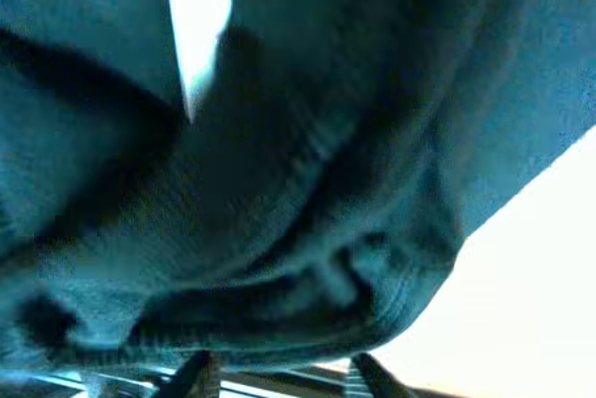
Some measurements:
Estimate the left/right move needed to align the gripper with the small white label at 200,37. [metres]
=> left by 0.019m
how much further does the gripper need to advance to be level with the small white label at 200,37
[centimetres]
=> ~3.7cm
